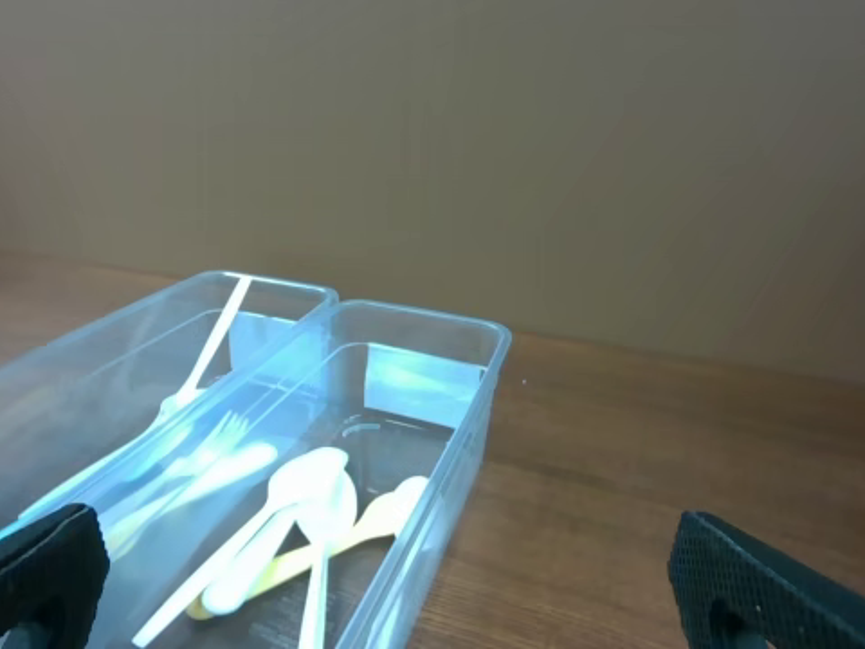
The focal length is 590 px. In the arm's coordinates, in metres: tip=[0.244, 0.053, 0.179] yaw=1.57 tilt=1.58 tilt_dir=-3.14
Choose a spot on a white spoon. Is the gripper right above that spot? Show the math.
White spoon: pixel (303, 478)
Going straight down, the gripper lands: below the image
Gap right in the image ≈ -0.050 m
Gap up in the image ≈ 0.227 m
Image right, in the arm's axes = (cos(yaw), sin(yaw)) = (cos(1.57), sin(1.57)) = (0.001, 1.000)
Image up, in the arm's axes = (-sin(yaw), cos(yaw)) = (-1.000, 0.001)
Move = gap right · image right + gap up · image up = -0.050 · (0.001, 1.000) + 0.227 · (-1.000, 0.001) = (-0.227, -0.050) m
Target = tip + move = (0.244, 0.053) + (-0.227, -0.050) = (0.017, 0.003) m
Distance to move = √((-0.227)² + (-0.050)²) = 0.232 m
Lined up (within 0.02 m)? 0.232 ≥ 0.02, so no
